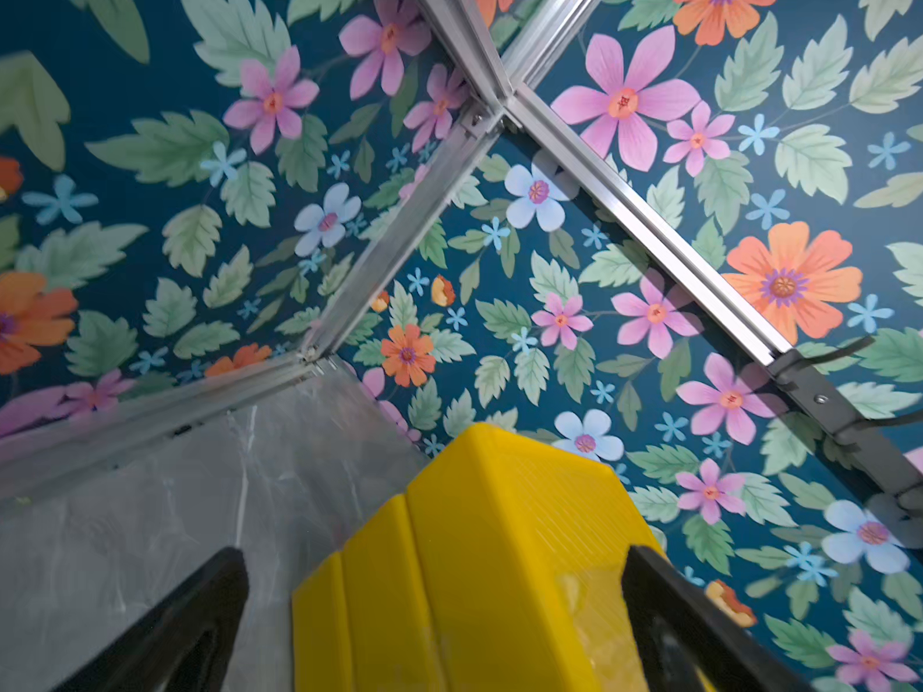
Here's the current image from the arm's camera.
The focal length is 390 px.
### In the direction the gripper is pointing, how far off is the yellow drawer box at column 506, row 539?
around 78 mm

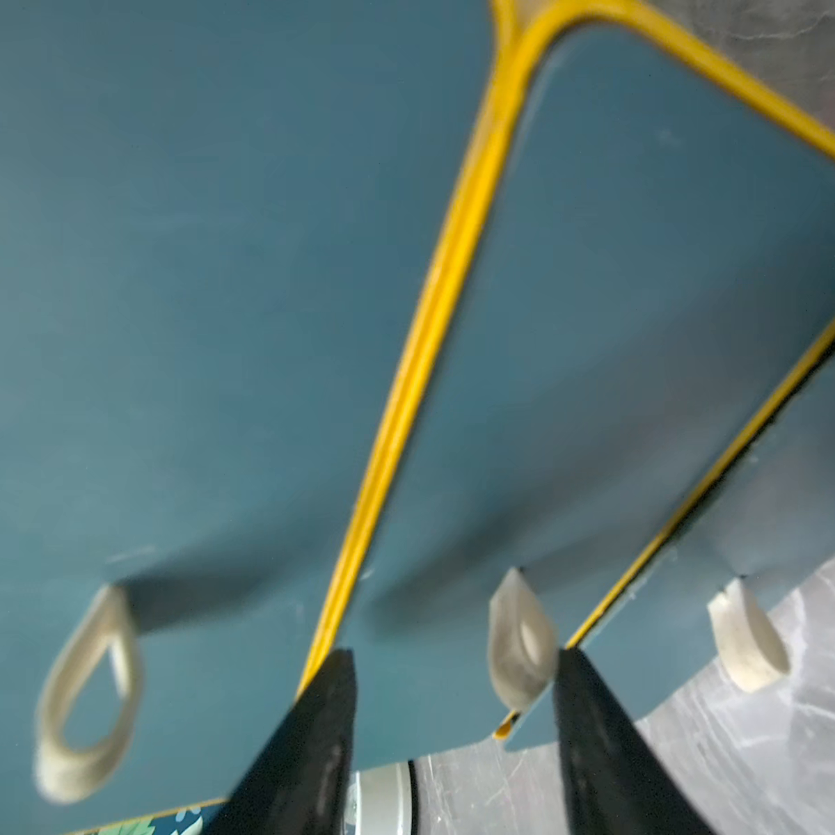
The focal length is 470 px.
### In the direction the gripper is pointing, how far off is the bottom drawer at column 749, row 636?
around 18 mm

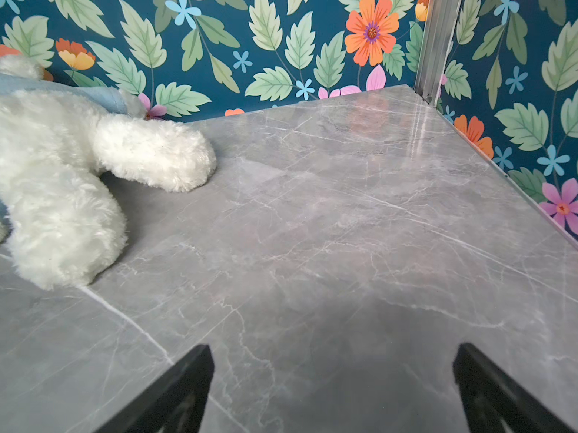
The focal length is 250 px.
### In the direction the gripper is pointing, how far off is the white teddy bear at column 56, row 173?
around 131 mm

